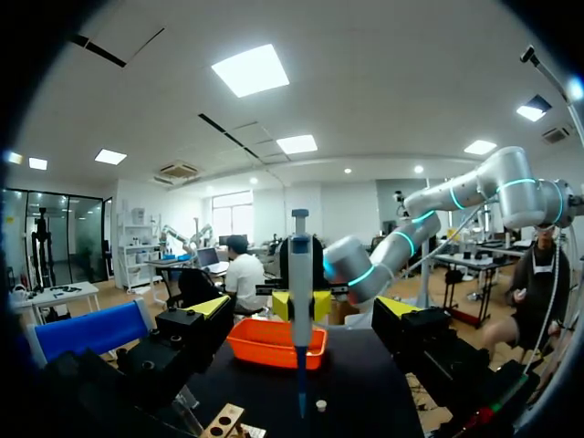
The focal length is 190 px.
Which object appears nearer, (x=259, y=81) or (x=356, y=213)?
(x=259, y=81)

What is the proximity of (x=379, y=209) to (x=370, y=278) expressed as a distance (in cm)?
517.1

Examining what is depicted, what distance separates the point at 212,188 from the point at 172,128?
3.097m

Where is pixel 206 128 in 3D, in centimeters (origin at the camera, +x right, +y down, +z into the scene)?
(-130.2, -138.2, 218.0)

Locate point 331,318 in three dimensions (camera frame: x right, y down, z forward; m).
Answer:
(0.393, 1.158, 2.299)

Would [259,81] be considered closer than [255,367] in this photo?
No

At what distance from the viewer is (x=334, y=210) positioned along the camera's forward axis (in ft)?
17.236

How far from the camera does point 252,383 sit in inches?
14.72

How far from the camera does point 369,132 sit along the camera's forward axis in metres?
2.673

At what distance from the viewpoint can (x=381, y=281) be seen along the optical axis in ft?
1.430

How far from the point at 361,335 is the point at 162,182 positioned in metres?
5.345

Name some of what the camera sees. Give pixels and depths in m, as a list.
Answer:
- pipette (301, 301): 0.175 m

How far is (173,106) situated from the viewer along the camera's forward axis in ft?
4.942

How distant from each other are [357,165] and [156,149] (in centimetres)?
397.5

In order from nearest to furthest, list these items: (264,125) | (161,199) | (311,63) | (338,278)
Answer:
(338,278)
(311,63)
(264,125)
(161,199)

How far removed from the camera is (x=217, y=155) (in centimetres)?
317.9

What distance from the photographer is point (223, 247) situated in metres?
5.478

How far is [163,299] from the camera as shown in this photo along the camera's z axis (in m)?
2.662
